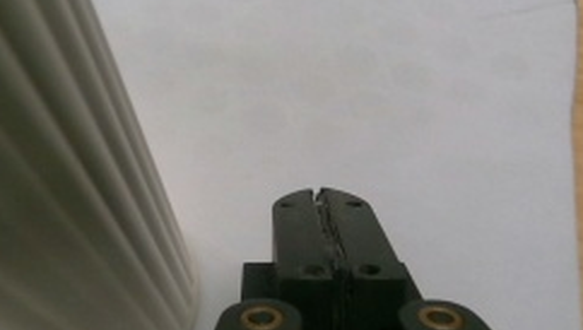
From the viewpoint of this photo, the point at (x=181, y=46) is 165 mm away.
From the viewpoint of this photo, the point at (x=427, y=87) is 157 mm away.
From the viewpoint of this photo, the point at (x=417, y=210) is 135 mm away.
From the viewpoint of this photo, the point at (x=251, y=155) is 144 mm away.
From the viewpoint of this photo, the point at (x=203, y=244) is 130 mm away.
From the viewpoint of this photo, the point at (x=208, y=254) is 128 mm away.
